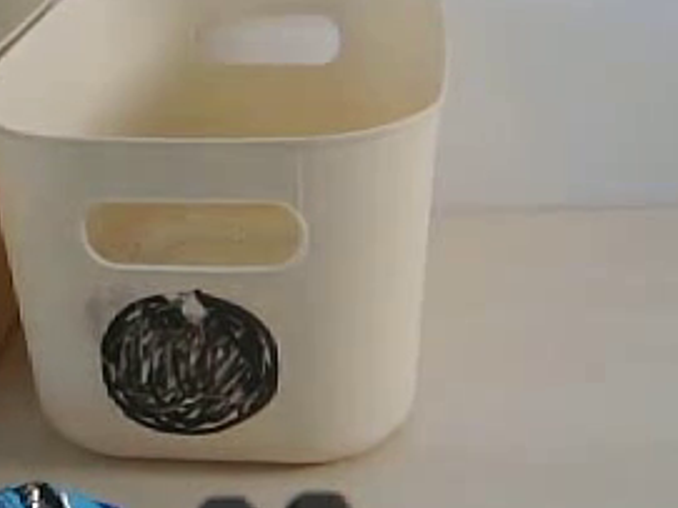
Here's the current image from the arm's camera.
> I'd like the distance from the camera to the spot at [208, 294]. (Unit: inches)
17.5
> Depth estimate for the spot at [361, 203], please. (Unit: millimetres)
427
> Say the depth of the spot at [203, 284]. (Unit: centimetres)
44.2
